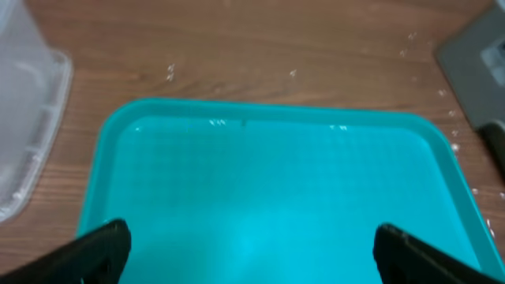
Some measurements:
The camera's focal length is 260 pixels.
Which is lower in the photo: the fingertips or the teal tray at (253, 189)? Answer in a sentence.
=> In the photo, the fingertips appear lower than the teal tray at (253, 189).
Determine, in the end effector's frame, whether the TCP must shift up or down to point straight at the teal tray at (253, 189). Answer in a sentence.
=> You'd move down.
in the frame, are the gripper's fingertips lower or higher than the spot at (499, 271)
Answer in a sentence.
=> The gripper's fingertips are higher in the frame.
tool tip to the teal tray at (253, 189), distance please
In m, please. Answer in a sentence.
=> I estimate 0.171 m.
